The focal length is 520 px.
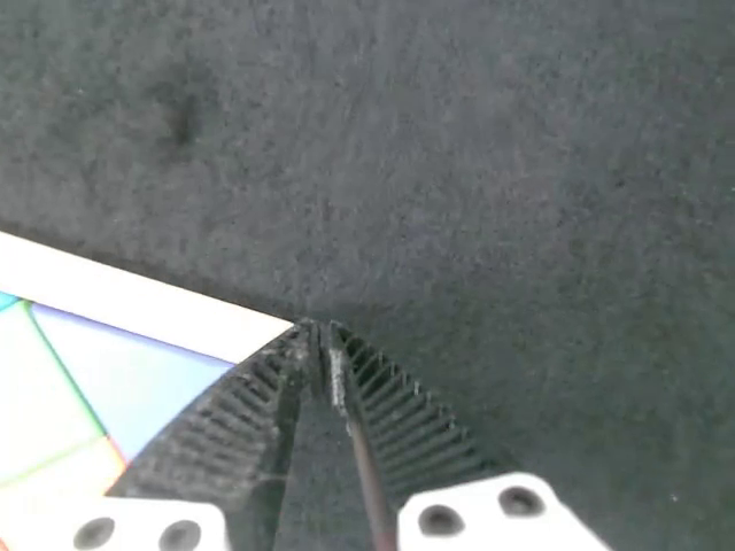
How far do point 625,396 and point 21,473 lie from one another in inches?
5.80

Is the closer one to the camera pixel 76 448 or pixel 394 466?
pixel 394 466

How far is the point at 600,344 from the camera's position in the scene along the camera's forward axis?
0.128 meters

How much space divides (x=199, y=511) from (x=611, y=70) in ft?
0.392

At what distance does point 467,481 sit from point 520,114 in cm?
8.0

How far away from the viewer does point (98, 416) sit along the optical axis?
12.2 centimetres

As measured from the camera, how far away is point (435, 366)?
128mm

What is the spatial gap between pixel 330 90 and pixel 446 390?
76mm

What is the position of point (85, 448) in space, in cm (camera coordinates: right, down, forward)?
(-6.4, 4.2, 12.3)

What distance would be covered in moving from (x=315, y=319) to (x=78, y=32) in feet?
0.268

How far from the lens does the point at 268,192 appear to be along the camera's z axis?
11.9 centimetres

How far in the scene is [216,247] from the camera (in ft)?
0.396

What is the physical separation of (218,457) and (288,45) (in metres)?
0.085

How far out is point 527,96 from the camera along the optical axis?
11.8 centimetres

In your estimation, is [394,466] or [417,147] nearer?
[394,466]

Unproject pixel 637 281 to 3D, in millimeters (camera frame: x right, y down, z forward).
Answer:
(66, 3, 126)

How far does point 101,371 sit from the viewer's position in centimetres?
12.0

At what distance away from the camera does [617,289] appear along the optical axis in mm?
126

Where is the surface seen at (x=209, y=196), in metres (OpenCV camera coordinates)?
(-0.035, -0.016, 0.119)

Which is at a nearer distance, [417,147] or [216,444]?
[216,444]

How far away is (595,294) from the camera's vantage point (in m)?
0.126
